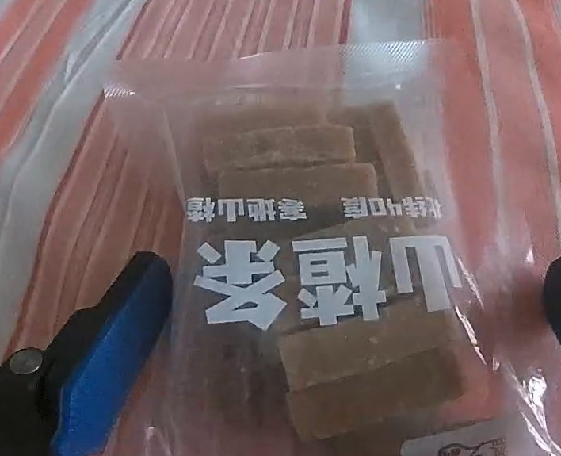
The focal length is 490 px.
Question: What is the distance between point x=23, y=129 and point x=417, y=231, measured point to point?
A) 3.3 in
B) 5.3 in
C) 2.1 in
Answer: B

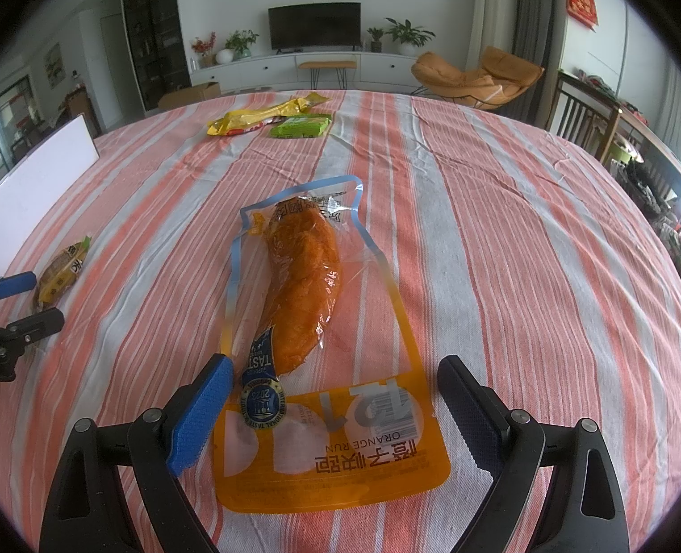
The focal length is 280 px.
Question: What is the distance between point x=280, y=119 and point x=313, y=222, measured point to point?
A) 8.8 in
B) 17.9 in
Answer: A

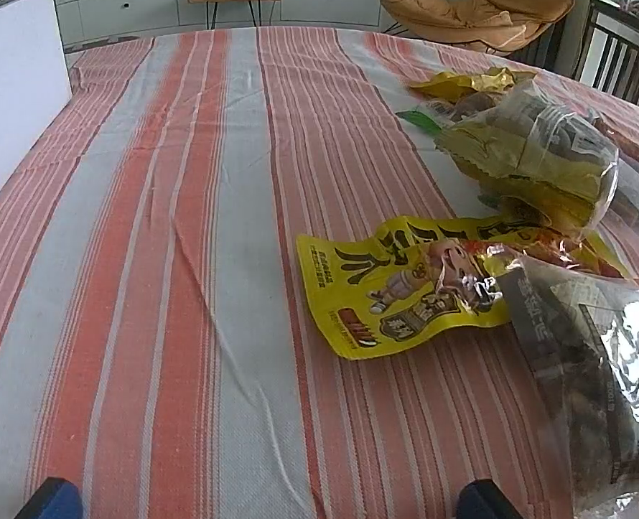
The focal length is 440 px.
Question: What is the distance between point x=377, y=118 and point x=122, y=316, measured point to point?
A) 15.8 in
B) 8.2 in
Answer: B

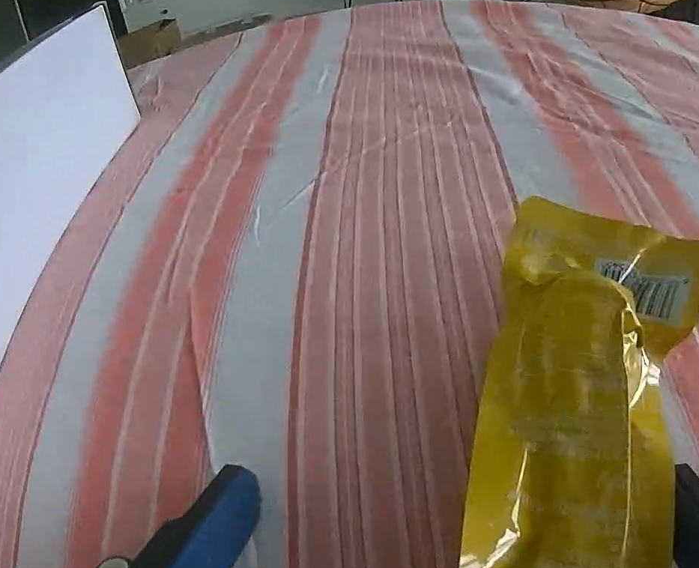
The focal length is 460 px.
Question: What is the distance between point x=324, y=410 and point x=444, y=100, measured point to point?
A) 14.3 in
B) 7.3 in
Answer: B

